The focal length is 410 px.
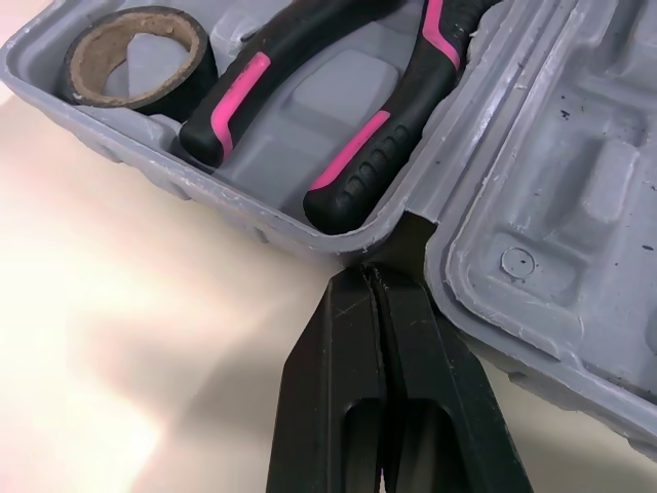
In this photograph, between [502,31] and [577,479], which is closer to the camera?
[577,479]

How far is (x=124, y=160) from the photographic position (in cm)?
10.0

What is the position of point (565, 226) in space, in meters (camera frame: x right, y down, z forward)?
(0.055, -0.004, 0.090)

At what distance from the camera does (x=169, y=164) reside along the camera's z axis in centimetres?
9.1

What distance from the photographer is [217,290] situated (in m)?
0.10

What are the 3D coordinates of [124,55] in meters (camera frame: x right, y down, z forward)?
(-0.062, -0.058, 0.121)

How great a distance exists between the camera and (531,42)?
102 mm

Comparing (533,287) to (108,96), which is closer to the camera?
(533,287)

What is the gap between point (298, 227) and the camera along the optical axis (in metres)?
0.08

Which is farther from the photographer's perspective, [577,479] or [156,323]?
[156,323]

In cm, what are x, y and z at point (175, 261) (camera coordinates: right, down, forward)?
(-3.8, 0.4, 10.1)

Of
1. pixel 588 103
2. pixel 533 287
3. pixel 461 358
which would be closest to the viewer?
pixel 461 358

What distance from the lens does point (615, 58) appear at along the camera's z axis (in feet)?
0.35

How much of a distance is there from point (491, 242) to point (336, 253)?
0.04m

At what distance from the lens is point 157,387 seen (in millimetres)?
93

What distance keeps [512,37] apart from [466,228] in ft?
0.19

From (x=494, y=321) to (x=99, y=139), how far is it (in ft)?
0.32

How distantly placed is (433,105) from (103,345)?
10.1 cm

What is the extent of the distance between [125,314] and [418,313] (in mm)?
73

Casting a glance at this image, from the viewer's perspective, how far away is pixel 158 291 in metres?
0.10

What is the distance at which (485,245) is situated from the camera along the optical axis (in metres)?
0.09

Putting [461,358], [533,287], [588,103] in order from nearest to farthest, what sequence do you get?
[461,358], [533,287], [588,103]

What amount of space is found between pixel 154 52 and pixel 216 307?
78 millimetres
